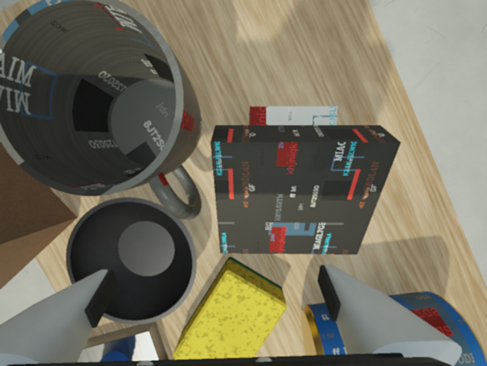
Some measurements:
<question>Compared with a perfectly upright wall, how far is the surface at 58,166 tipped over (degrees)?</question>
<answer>Approximately 1 deg</answer>
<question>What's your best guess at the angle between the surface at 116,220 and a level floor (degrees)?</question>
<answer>Approximately 46 deg</answer>
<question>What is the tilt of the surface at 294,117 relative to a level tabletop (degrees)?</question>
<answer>Approximately 0 deg</answer>
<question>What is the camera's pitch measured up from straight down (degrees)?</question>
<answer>Approximately 6 deg</answer>
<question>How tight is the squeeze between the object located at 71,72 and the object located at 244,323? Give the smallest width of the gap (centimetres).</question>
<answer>Approximately 5.6cm</answer>
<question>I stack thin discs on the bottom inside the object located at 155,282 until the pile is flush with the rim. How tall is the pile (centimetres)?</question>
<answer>Approximately 2.9cm</answer>
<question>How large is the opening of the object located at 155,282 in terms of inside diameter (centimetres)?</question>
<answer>Approximately 9.7cm</answer>
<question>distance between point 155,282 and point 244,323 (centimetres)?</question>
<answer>Approximately 8.7cm</answer>
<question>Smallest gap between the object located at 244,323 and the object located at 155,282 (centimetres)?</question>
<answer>Approximately 1.6cm</answer>
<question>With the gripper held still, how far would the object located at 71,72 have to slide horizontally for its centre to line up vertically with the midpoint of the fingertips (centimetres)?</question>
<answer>Approximately 10.9cm</answer>
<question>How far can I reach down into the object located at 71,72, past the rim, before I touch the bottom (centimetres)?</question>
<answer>Approximately 9.1cm</answer>
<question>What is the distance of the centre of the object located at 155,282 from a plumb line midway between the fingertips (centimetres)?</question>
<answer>Approximately 8.1cm</answer>
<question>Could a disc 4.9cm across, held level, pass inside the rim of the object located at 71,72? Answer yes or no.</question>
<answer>Yes</answer>
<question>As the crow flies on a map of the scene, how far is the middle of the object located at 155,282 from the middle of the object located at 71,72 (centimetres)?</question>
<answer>Approximately 11.2cm</answer>
